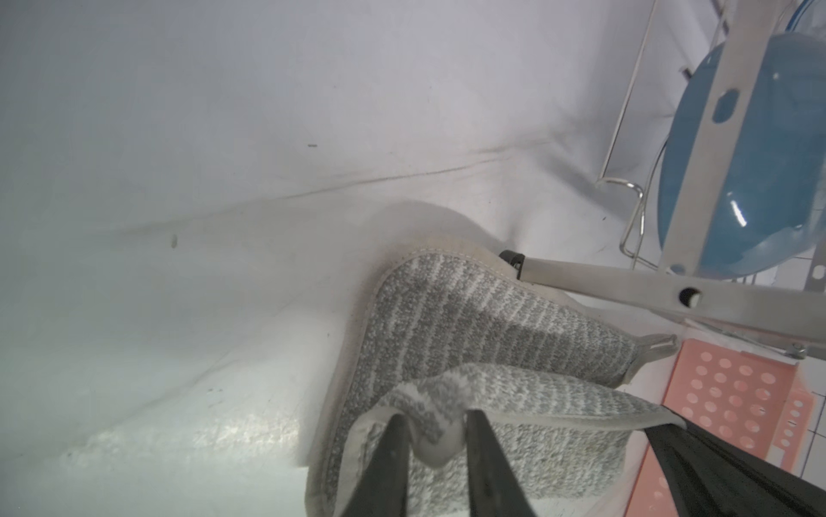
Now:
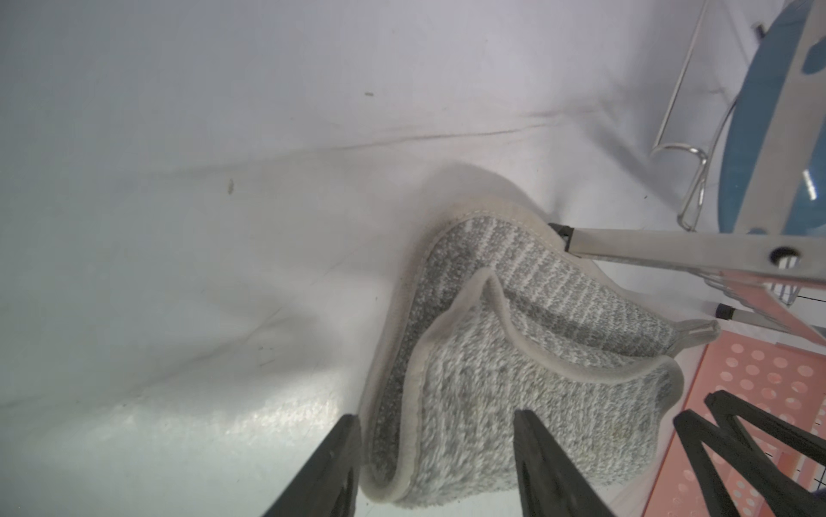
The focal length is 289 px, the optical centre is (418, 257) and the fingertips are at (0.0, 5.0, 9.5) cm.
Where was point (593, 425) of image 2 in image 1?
[566, 442]
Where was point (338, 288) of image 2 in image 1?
[288, 327]
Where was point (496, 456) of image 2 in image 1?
[449, 485]
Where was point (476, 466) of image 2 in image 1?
[424, 498]
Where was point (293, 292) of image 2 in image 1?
[242, 335]
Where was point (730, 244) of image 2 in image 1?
[648, 282]
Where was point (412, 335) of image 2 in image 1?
[365, 368]
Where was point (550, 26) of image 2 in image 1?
[496, 68]
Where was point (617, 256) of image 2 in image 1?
[560, 287]
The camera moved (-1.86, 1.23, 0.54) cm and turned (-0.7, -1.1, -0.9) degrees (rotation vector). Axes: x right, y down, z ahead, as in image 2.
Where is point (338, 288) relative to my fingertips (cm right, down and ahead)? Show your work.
In image 1: (288, 327)
Lens distortion: small
With the camera's turn undone = (288, 327) rotated by (0.7, 1.1, 0.9) degrees = (294, 321)
Disparity in x = 294 - 338 = -44 px
Pixels from centre = 294 - 418 = -124 px
Depth = (focal length * move right - pixels from centre * move ahead) / disparity = (289 * (-1.86) - (-124) * 0.54) / (-44) = (-537.54 - (-66.96)) / (-44) = -470.58 / (-44) = 10.7 cm
Right of the camera = (x - centre x) * depth / focal length = (338 - 418) * 10.7 / 289 = -3.0 cm
Down from the camera = (y - centre y) * depth / focal length = (288 - 257) * 10.7 / 289 = 1.1 cm
From the fingertips = (right, down, depth) - fingertips = (-3.0, 1.1, 10.7) - (0.0, 5.0, 9.5) = (-3.0, -3.9, 1.2) cm
Would the fingertips close on that exact spot? no
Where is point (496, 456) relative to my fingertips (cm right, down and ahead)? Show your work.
In image 1: (449, 485)
Lens distortion: small
With the camera's turn undone = (449, 485) rotated by (0.7, 1.1, 0.9) degrees = (451, 480)
Disparity in x = 451 - 496 = -45 px
Pixels from centre = 451 - 418 = 33 px
Depth = (focal length * move right - pixels from centre * move ahead) / disparity = (289 * (-1.86) - 33 * 0.54) / (-45) = (-537.54 - 17.82) / (-45) = -555.36 / (-45) = 12.3 cm
Right of the camera: about 3.3 cm
Down from the camera: about 7.9 cm
From the fingertips = (right, down, depth) - fingertips = (3.3, 7.9, 12.3) - (0.0, 5.0, 9.5) = (3.3, 2.9, 2.8) cm
Would the fingertips close on that exact spot? no
